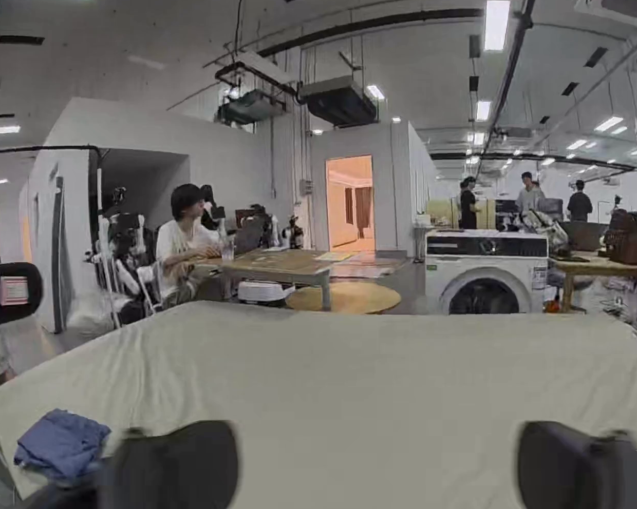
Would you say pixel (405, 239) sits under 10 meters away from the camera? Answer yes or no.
Yes

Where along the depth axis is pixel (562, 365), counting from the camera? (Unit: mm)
494 millimeters

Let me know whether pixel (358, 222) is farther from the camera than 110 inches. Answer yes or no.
Yes

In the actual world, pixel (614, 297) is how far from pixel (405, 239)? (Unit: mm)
4378 millimeters

